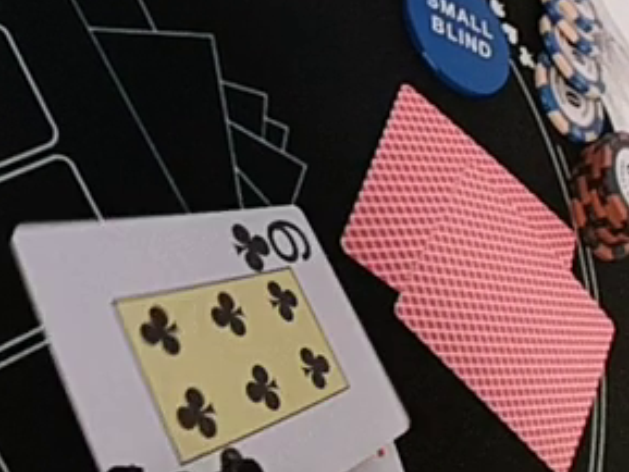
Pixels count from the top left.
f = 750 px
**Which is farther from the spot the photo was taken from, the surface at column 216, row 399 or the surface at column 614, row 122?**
the surface at column 614, row 122

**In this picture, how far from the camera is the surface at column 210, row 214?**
17.7 cm

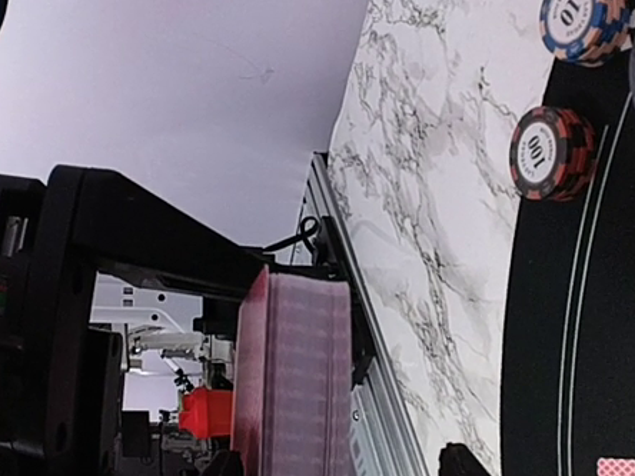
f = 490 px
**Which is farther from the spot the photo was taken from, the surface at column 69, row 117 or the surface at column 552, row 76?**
the surface at column 69, row 117

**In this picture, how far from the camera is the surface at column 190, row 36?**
52.0 cm

